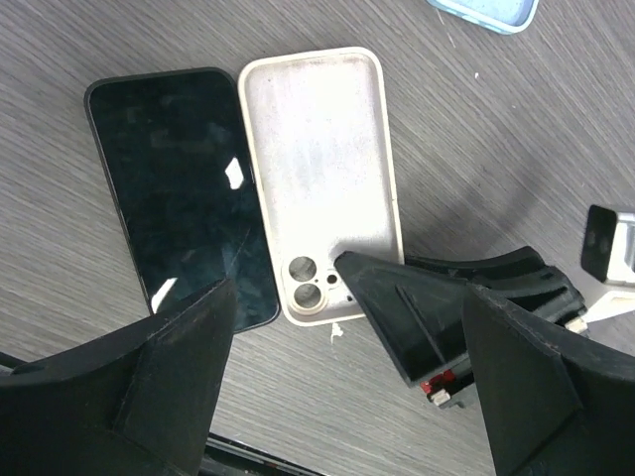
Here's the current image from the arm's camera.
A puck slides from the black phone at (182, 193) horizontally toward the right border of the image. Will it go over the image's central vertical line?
Yes
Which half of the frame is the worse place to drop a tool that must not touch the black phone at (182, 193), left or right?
Left
